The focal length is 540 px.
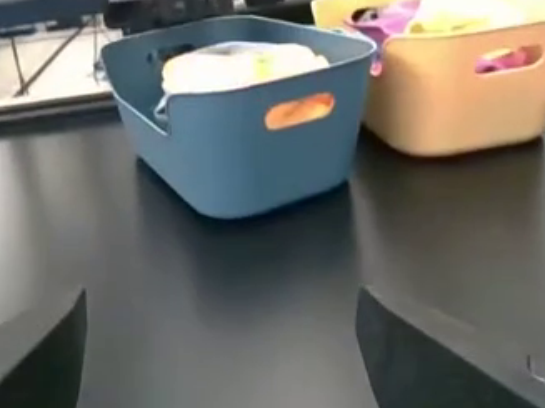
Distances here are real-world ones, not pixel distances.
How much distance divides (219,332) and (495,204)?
0.254 m

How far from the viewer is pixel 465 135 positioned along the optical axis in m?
0.530

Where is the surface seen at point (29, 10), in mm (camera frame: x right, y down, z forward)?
(-485, -389, 1017)

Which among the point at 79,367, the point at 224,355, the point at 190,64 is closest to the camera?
the point at 79,367

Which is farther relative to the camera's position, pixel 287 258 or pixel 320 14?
pixel 320 14

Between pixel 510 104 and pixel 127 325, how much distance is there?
1.262ft

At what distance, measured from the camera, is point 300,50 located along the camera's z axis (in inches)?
19.50

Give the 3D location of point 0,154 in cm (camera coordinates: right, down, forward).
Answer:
(-33.7, -6.3, 62.5)

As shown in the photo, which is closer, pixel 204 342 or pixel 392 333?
pixel 392 333

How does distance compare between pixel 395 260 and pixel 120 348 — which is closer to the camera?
pixel 120 348

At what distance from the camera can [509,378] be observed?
7.3 centimetres

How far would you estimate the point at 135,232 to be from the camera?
0.450 m

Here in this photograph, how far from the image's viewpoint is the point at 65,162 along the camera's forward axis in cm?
59.1

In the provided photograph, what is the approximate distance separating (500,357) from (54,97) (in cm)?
79.8

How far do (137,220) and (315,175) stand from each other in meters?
0.159

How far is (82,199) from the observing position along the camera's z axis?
50.8cm

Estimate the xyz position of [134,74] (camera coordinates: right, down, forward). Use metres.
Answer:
(-0.156, -0.147, 0.594)

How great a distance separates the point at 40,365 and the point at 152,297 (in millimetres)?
303

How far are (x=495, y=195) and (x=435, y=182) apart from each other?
4.8cm

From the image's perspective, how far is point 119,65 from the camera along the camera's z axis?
0.584 metres

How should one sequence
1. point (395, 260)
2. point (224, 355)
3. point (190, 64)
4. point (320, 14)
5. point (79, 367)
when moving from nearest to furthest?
point (79, 367) → point (224, 355) → point (395, 260) → point (190, 64) → point (320, 14)

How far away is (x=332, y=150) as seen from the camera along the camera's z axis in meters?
0.462

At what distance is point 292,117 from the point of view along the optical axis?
42.1 centimetres
